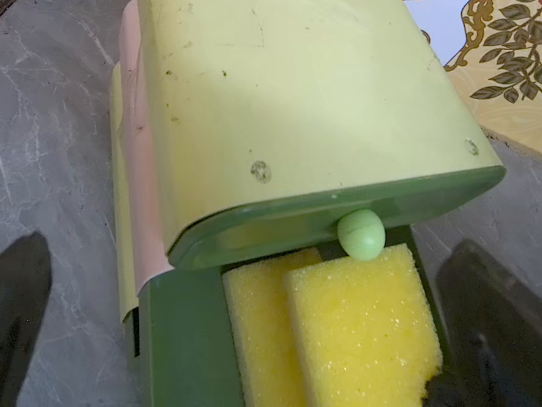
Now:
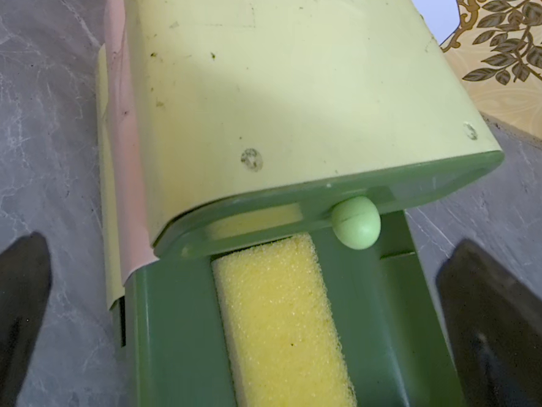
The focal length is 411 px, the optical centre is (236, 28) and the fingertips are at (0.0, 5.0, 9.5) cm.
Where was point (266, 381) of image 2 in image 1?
[276, 393]
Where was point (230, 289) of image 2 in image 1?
[240, 301]
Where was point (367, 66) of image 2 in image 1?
[371, 84]
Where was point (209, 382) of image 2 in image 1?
[220, 393]
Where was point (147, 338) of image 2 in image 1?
[159, 347]
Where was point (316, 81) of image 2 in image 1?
[322, 98]
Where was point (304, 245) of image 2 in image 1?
[312, 259]
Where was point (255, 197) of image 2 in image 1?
[263, 207]
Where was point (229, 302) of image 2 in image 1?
[240, 314]
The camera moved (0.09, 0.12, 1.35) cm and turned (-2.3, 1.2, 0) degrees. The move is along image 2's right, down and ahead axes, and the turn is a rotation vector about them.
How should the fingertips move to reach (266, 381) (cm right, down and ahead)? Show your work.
In image 1: (276, 393)
Lens distortion: small
Without the rotation = (276, 393) rotated by (2.3, -1.2, 0) degrees = (266, 364)
Disparity in y = 364 - 381 = -17 px
Pixels from centre = 364 - 28 = 336 px
Depth = (focal length * move down - pixels from centre * move ahead) / disparity = (411 * 0.12 - 336 * 1.35) / (-17) = (49.32 - 453.6) / (-17) = -404.28 / (-17) = 23.8 cm
Right of the camera ≈ 1.7 cm
Down from the camera ≈ 19.2 cm
From the fingertips = (right, down, depth) - fingertips = (1.7, 19.2, 23.8) - (0.0, 5.0, 9.5) = (1.7, 14.2, 14.3) cm
Would closing now pinch that exact spot? no
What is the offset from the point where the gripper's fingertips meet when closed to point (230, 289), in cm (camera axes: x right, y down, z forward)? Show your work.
In image 1: (240, 301)
Lens distortion: small
Without the rotation = (240, 301) rotated by (2.3, -1.2, 0) degrees = (231, 278)
Disparity in y = 278 - 289 = -11 px
Pixels from centre = 278 - 28 = 250 px
Depth = (focal length * move down - pixels from centre * move ahead) / disparity = (411 * 0.12 - 250 * 1.35) / (-11) = (49.32 - 337.5) / (-11) = -288.18 / (-11) = 26.2 cm
Right of the camera ≈ -0.4 cm
Down from the camera ≈ 15.5 cm
From the fingertips = (right, down, depth) - fingertips = (-0.4, 15.5, 26.2) - (0.0, 5.0, 9.5) = (-0.4, 10.5, 16.7) cm
Would closing now pinch that exact spot? no
